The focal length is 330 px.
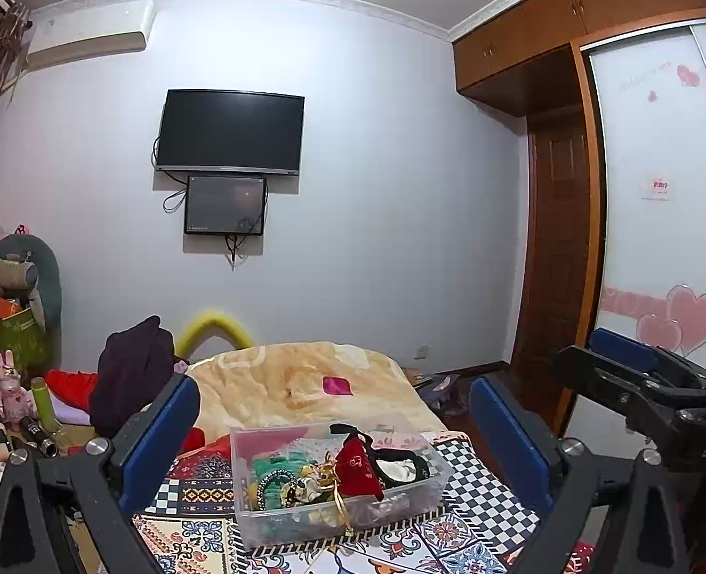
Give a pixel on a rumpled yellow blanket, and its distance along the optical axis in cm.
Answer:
[297,382], 90.6 cm

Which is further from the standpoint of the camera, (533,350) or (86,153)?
(533,350)

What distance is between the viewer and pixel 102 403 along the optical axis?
675 millimetres

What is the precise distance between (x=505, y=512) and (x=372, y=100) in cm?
197.4

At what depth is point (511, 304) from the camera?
7.835ft

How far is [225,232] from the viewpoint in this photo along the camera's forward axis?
148.6 centimetres

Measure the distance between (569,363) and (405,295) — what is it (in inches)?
74.27

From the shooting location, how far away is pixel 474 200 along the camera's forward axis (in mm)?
2089

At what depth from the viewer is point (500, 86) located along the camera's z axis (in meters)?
1.71

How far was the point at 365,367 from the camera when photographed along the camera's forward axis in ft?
3.39

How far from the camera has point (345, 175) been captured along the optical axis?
5.680 feet

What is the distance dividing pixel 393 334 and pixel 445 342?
43.4cm

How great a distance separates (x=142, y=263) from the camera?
1409 millimetres

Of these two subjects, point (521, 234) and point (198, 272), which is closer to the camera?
point (198, 272)

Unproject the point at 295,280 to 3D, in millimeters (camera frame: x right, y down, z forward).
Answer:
(-307, -36, 1728)

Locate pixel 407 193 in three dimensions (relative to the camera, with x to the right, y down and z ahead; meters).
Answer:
(0.326, -0.553, 1.886)

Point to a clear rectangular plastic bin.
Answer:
[335,478]

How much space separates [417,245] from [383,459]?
66.76 inches

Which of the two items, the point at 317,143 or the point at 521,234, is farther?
the point at 521,234
